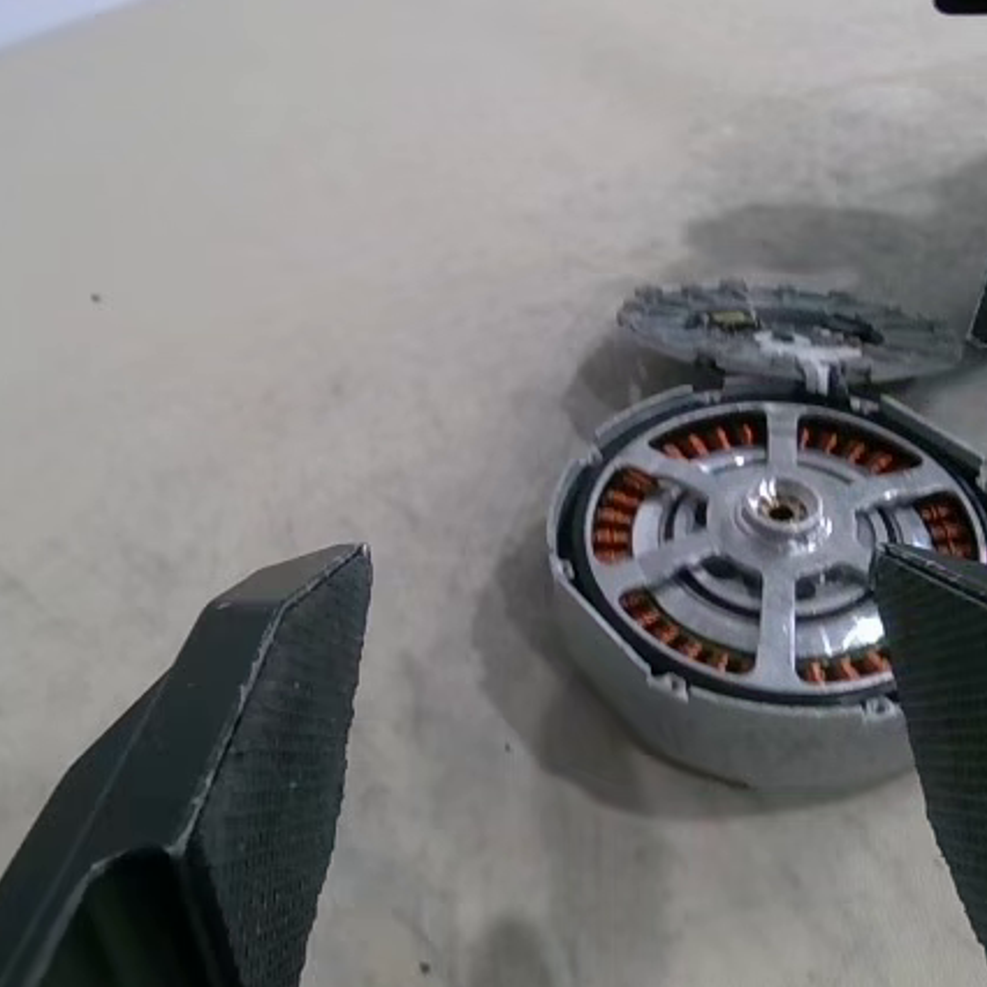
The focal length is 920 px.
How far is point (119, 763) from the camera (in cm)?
6.4
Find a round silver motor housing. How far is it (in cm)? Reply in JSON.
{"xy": [788, 524], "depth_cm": 17.7}
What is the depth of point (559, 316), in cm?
29.7
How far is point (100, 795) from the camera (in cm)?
6.2
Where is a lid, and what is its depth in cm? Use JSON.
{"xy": [809, 339], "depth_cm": 23.5}
